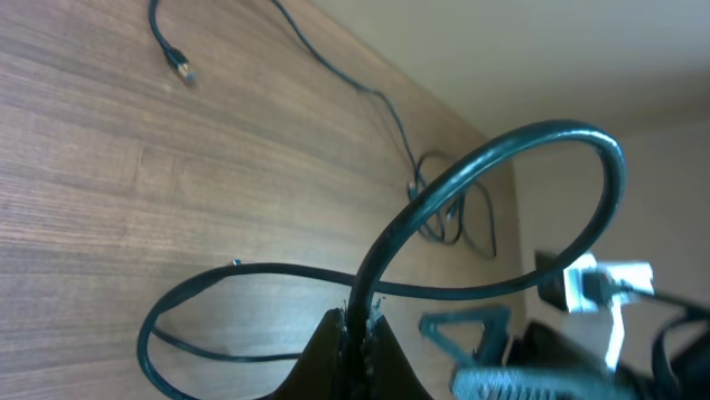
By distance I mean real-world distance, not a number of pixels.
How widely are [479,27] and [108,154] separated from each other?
1.737ft

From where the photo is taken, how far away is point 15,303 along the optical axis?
0.251 meters

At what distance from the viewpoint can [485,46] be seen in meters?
0.603

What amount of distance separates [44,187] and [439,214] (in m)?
0.578

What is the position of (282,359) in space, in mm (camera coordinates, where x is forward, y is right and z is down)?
(397, -79, 175)

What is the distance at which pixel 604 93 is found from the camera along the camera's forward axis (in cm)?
71.8

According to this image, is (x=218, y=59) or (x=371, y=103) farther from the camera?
(x=371, y=103)

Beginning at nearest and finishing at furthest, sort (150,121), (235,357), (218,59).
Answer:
1. (150,121)
2. (235,357)
3. (218,59)

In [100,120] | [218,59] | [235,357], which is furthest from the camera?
[218,59]

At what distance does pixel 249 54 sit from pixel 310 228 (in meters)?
0.221

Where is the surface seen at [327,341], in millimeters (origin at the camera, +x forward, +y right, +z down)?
(74, -6, 29)

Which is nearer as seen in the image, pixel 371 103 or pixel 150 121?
pixel 150 121

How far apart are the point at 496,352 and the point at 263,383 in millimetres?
236

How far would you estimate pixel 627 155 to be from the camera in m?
0.869

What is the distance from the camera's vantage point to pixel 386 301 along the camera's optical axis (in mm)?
540

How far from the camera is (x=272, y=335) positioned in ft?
1.288

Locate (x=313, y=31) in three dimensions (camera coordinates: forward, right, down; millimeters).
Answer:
(516, -60, -239)

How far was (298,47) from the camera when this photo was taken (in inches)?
19.32

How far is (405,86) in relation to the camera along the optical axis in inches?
26.62

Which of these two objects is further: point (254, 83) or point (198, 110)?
point (254, 83)

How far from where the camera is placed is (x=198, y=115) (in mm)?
372

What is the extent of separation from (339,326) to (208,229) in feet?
1.027

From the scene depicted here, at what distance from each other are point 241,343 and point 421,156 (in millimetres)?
454
